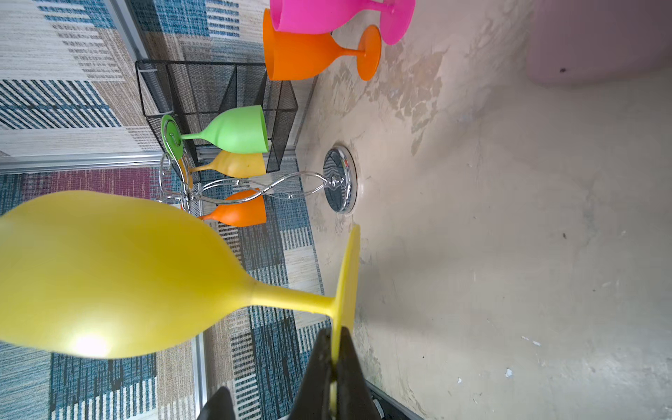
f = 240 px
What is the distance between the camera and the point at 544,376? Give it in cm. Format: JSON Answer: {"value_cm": 21.8}
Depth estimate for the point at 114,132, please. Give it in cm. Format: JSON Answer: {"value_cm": 67.2}
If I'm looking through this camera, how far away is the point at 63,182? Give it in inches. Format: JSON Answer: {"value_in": 28.0}
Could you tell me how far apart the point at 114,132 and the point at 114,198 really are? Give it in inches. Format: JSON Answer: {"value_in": 32.0}
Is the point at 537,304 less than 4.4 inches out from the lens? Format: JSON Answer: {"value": false}
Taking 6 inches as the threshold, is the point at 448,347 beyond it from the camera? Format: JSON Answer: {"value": true}
